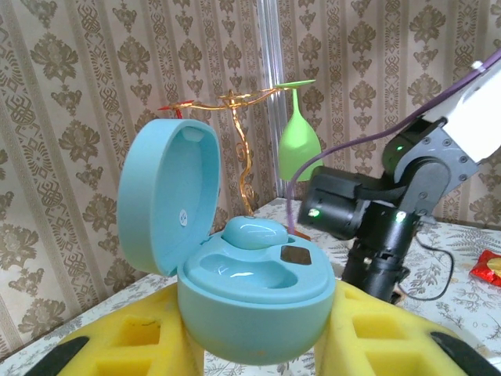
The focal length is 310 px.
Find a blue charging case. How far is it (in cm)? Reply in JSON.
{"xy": [270, 307], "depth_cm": 5.9}
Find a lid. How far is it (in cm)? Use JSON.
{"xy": [173, 162], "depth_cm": 8.2}
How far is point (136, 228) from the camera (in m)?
0.062
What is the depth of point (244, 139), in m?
0.578
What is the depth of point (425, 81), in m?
0.678
